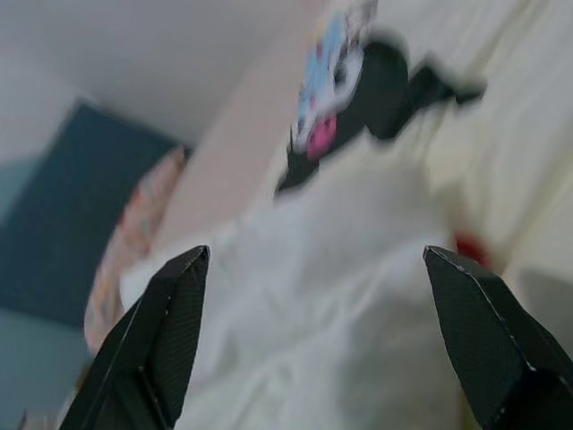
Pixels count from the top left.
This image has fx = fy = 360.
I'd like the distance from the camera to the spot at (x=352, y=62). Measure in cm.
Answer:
34.6
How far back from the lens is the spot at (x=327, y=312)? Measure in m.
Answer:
0.158
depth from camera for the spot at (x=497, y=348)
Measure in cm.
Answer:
7.5
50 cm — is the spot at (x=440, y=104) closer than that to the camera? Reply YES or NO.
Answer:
YES
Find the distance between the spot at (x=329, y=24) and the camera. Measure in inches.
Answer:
16.2
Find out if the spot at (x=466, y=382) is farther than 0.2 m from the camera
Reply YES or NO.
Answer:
NO
